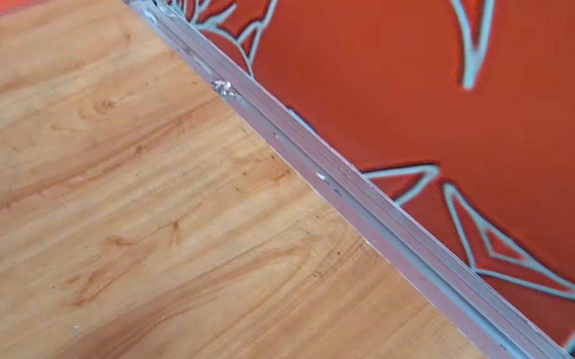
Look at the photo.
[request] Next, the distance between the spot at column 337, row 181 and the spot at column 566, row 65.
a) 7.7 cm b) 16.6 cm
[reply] b
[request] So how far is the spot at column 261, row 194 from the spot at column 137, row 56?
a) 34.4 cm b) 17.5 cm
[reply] b
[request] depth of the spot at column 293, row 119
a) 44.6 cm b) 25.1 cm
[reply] a
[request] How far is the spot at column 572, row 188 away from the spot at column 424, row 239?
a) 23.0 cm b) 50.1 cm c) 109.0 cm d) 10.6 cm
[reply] d
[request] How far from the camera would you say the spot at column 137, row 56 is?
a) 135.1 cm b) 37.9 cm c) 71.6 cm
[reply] b
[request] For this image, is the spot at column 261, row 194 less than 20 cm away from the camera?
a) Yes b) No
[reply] b
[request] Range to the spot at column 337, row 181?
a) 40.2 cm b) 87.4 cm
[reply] a
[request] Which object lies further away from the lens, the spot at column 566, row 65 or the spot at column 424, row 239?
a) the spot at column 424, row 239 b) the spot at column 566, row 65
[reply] a
